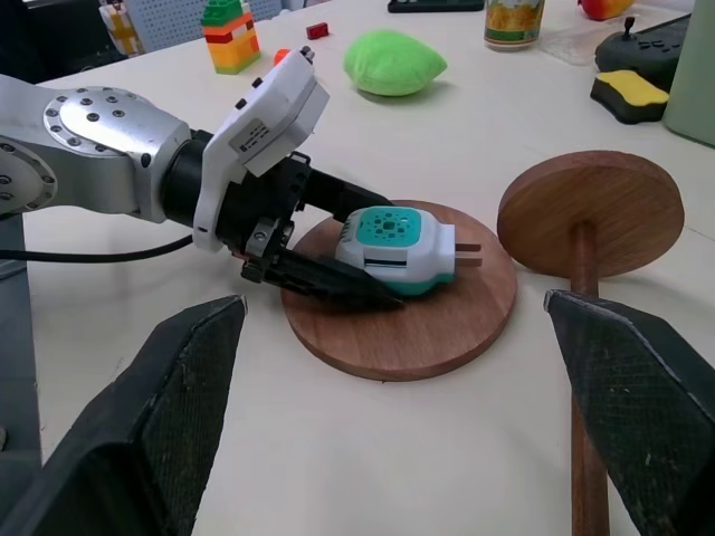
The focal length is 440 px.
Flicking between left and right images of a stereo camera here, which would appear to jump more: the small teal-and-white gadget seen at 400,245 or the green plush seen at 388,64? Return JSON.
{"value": "the small teal-and-white gadget"}
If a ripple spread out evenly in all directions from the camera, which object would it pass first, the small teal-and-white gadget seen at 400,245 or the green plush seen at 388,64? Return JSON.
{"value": "the small teal-and-white gadget"}
